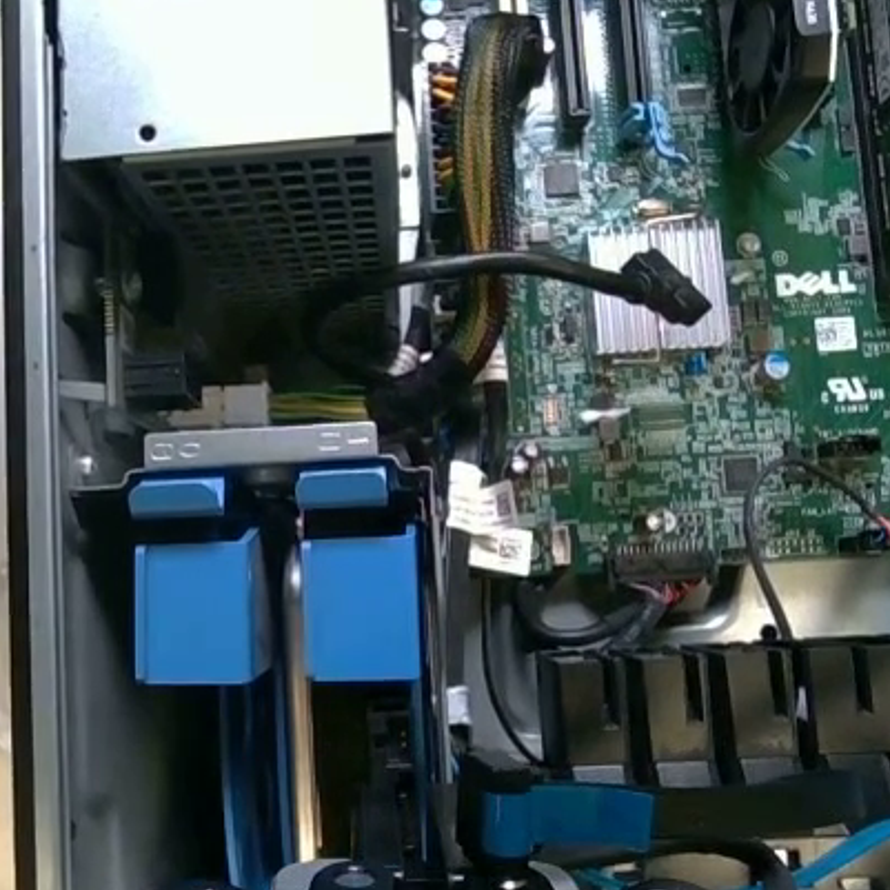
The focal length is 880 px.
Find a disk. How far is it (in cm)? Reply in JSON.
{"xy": [365, 587], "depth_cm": 16.2}
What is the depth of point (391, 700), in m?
0.165
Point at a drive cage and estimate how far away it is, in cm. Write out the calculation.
Pixel: (251, 449)
Opposite edges: (135, 680), (441, 611)
Size in the image = sqrt((441 - 135)^2 + (680 - 611)^2) = 314 px
Actual size ≈ 5.9 cm
Distance from the camera = focal length * actual size / size in the image = 880 * 5.9 / 314 = 16.5 cm
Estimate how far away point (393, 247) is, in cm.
21.6
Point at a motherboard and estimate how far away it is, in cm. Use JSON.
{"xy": [791, 274], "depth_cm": 30.0}
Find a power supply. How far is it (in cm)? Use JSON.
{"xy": [223, 74], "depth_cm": 16.3}
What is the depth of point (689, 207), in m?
0.301
